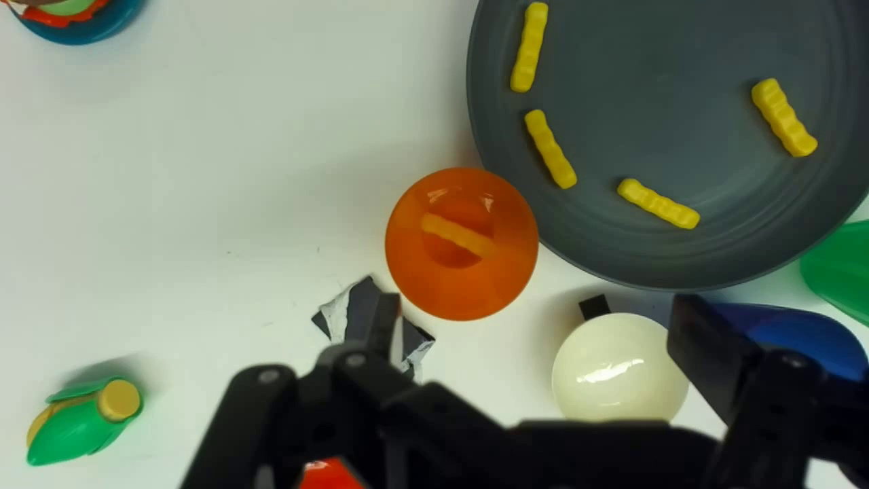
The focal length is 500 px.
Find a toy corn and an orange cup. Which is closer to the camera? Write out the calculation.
Toy corn: at (85, 422), depth ≈ 30.7 cm
Orange cup: at (461, 293), depth ≈ 25.5 cm
Compare the depths: 25.5 < 30.7
Closer: orange cup
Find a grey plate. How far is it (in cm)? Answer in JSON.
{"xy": [652, 102], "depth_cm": 31.5}
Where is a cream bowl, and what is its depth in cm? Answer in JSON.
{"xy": [620, 369], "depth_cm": 32.3}
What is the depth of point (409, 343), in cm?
33.6
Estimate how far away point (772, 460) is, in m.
0.077
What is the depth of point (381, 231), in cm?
33.1
